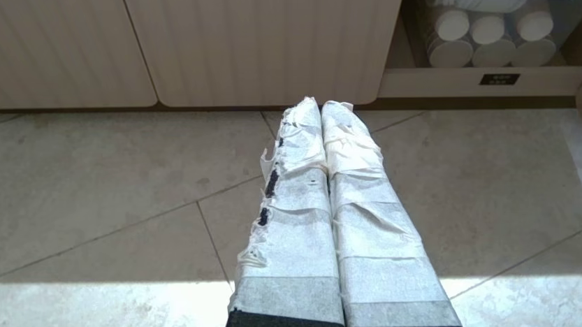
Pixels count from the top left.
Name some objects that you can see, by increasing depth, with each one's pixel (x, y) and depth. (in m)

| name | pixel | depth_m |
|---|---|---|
| white paper cup stack | [534, 21] | 0.813 |
| white paper cup stack | [449, 23] | 0.818 |
| white paper cup stack | [485, 28] | 0.827 |
| white paper cup stack | [499, 53] | 0.876 |
| white paper cup stack | [442, 53] | 0.877 |
| white paper cup stack | [539, 52] | 0.878 |

